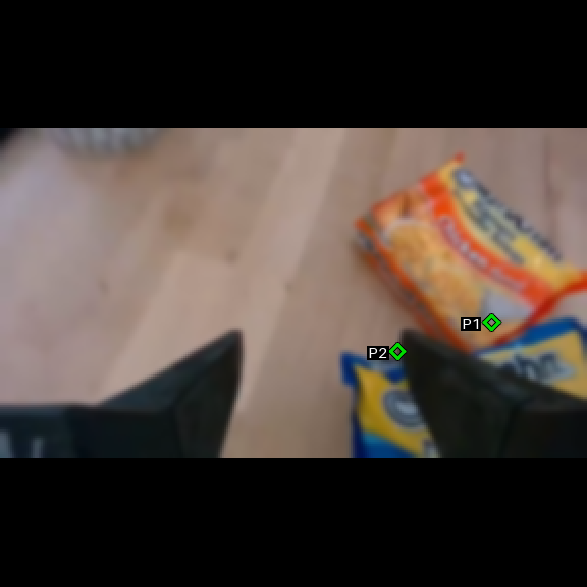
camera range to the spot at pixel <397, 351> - 0.202 meters
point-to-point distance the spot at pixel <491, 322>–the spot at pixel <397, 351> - 0.060 meters
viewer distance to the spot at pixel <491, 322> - 0.183 meters
